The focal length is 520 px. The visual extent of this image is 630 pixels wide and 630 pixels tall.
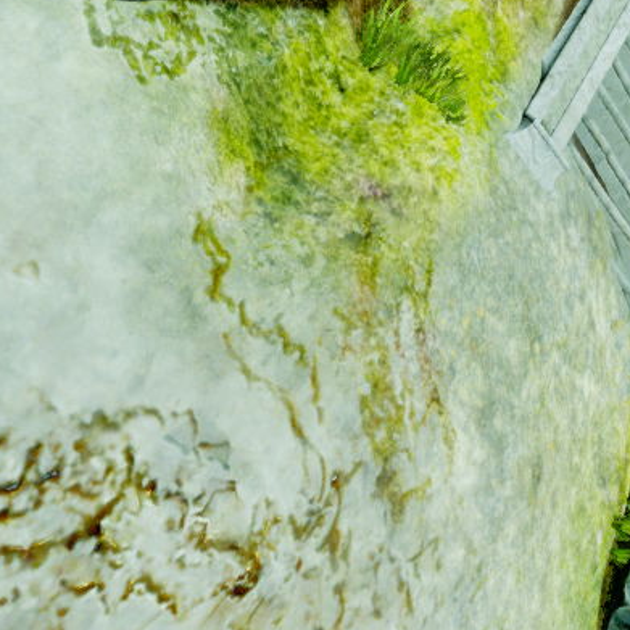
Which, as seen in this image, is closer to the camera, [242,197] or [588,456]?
[242,197]

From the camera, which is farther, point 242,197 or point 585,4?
point 585,4

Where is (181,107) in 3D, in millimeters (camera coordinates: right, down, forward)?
(-584, -885, 2241)

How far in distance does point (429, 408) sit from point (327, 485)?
0.79 m

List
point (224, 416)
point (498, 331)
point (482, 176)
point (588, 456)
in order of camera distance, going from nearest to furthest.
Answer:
1. point (224, 416)
2. point (498, 331)
3. point (482, 176)
4. point (588, 456)

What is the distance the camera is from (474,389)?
314cm

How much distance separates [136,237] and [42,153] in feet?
1.44

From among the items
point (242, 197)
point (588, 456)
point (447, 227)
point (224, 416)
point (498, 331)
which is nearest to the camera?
point (224, 416)

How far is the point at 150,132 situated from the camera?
2.13 metres

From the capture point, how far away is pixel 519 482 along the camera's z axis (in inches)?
133

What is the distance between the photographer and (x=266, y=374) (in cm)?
230

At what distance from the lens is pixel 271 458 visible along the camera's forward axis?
2.23 metres

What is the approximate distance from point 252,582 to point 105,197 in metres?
1.68

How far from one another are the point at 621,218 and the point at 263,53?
3.96 meters

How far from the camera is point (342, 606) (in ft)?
7.60

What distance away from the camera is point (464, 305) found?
3.18 meters

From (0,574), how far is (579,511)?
4.05m

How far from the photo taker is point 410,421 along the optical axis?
8.97 feet

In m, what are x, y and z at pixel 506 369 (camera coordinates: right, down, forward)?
(1.20, 0.36, 3.39)

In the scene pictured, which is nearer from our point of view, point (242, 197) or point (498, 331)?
point (242, 197)

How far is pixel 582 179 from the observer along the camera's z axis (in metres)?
4.88

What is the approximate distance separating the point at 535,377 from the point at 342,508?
192cm

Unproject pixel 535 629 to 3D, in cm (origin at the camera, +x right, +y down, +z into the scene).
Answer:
(145, 210, 343)
